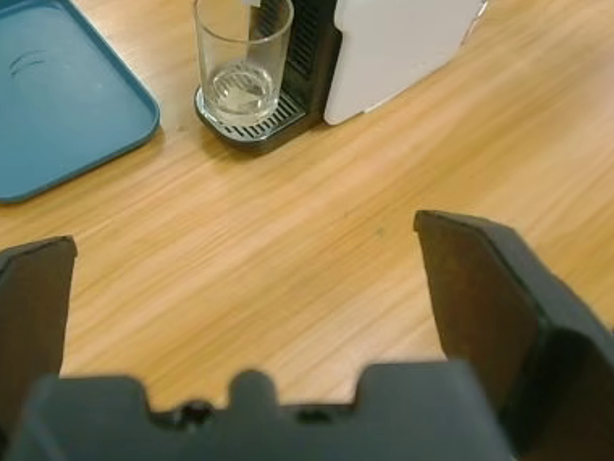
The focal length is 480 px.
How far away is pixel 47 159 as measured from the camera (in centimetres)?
38.4

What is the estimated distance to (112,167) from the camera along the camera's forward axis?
394 mm

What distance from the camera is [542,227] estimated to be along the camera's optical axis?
17.00 inches

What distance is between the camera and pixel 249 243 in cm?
37.7

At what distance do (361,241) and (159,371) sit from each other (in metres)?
0.187

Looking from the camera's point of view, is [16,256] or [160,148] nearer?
[16,256]

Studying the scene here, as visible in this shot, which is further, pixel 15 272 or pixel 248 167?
pixel 248 167

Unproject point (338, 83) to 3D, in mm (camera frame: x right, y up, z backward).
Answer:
(24, 118, -407)

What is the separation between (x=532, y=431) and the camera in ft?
0.283

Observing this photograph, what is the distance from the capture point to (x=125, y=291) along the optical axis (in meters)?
0.337

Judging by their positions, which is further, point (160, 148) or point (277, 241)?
point (160, 148)

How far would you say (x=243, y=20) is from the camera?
38.9 cm

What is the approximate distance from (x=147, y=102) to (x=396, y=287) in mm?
270

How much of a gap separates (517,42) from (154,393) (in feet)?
1.685

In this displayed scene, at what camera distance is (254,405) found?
0.178 feet

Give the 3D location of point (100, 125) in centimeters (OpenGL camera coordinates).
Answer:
(-18.0, 9.3, -41.1)

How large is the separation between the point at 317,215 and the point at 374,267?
0.205 feet

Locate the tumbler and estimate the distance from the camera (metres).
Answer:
(244, 54), 0.350 metres
